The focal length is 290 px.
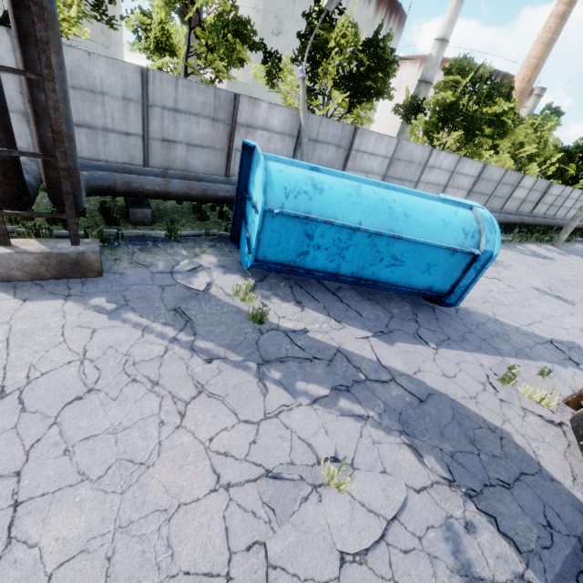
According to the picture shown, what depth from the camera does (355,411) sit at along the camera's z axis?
4.69 metres

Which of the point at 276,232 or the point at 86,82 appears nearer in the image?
the point at 276,232

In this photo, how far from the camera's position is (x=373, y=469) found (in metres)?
3.95

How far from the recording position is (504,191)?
2234cm

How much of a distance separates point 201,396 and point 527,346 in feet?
27.5

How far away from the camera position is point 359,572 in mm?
3004

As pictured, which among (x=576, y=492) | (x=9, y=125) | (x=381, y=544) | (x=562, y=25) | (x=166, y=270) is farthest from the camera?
(x=562, y=25)

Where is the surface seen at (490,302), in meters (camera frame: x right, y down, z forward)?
(6.58, 0.38, 9.63)

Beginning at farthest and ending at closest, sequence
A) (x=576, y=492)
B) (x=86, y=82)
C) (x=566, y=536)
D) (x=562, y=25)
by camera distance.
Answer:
(x=562, y=25), (x=86, y=82), (x=576, y=492), (x=566, y=536)

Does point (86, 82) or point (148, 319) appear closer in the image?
point (148, 319)

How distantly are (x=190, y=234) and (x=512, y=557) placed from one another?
8.85 metres

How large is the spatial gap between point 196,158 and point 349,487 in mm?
11038

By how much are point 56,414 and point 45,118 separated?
4.69 metres

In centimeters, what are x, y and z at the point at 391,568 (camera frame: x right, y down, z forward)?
(106, 294, 309)

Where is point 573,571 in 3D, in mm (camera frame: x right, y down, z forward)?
(3374, 3352, 3488)

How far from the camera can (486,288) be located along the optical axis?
1067 centimetres

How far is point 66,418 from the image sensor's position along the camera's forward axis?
3.57m

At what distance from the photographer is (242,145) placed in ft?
22.8

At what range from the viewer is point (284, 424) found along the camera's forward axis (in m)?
4.20

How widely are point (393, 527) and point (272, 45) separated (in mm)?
88499

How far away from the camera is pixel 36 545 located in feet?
8.61

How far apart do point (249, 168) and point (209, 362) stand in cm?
496

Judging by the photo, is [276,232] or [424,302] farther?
[424,302]
